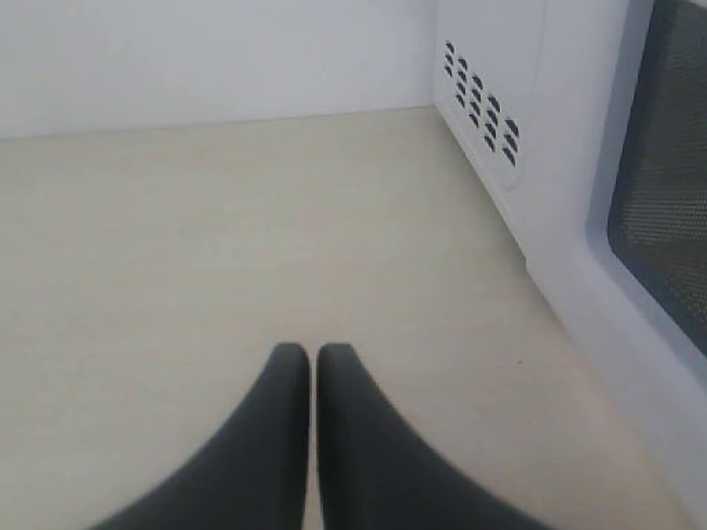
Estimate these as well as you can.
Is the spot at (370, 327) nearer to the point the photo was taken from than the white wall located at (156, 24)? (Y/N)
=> Y
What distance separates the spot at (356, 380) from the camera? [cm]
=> 9.8
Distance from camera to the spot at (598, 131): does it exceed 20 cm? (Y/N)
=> Y
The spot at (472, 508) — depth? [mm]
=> 66
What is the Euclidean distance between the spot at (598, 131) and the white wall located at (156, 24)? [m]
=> 0.401
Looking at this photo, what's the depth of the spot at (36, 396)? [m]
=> 0.366
